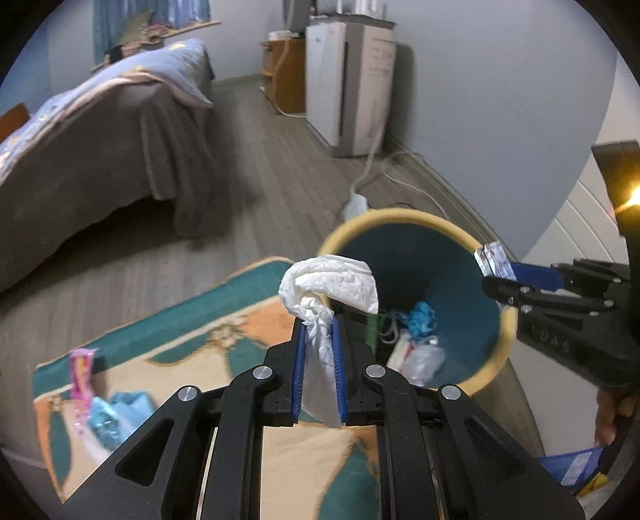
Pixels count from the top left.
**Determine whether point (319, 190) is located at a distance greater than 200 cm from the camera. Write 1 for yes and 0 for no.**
0

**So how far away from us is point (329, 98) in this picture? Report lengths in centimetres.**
~77.6 cm

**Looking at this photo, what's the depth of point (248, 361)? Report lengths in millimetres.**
~225 mm

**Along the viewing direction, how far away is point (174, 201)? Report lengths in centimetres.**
~58.2 cm

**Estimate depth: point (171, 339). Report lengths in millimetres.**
~228 mm

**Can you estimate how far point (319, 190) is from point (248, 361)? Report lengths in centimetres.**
~65.8 cm

